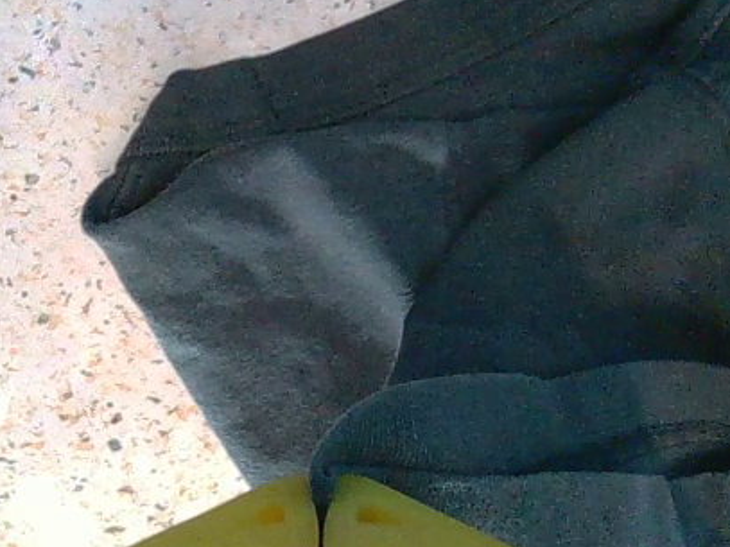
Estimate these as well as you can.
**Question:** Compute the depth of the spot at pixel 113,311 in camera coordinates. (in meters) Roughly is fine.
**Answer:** That's 0.18m.

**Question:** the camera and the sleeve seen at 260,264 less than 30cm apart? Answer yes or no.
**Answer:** Yes

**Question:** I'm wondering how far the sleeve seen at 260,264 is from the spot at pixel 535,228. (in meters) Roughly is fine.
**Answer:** Somewhere around 0.07m.

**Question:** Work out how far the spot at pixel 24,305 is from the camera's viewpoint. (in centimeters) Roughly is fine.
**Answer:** 18cm.

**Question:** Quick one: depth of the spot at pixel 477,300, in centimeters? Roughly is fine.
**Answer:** It's 17cm away.

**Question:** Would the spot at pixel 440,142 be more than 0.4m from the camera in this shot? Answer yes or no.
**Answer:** No

